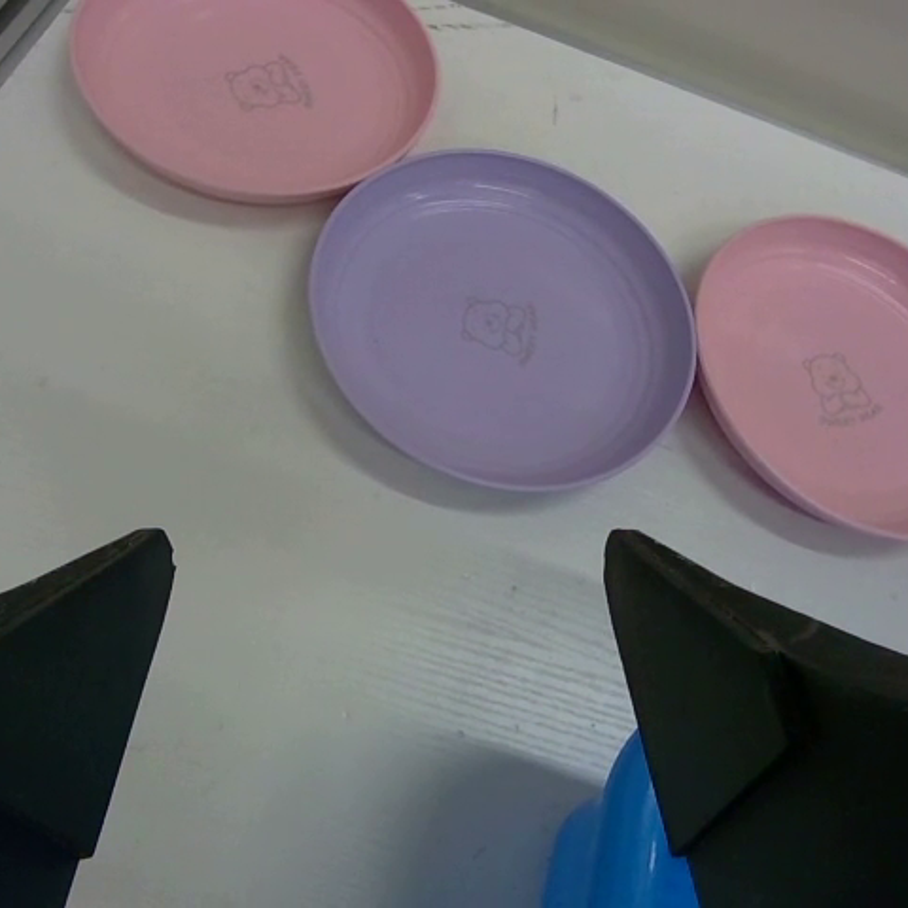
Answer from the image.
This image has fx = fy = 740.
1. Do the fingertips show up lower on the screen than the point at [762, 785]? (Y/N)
N
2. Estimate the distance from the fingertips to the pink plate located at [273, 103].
approximately 363 millimeters
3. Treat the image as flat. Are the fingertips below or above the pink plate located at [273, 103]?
below
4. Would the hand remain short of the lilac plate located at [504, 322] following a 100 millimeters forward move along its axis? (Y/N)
Y
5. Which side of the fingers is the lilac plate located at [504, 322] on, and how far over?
right: 47 millimeters
